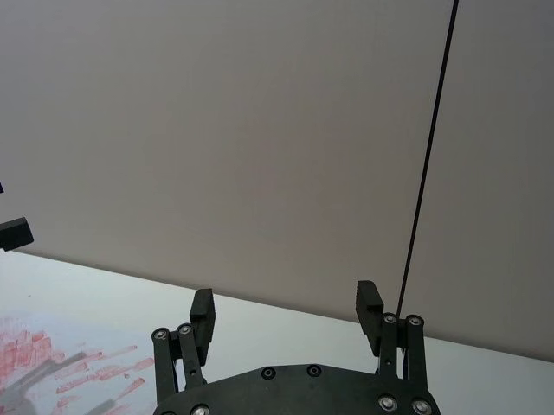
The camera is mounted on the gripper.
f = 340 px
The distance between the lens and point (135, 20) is 43.2 cm.
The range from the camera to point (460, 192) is 39.5 cm.
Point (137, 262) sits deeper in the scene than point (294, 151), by 11.3 cm.
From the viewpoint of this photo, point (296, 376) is 10.9 cm away.
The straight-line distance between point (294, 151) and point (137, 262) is 31.4 cm.
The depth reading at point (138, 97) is 46.2 cm.
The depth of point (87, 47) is 45.8 cm.
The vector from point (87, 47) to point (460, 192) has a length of 51.6 cm.
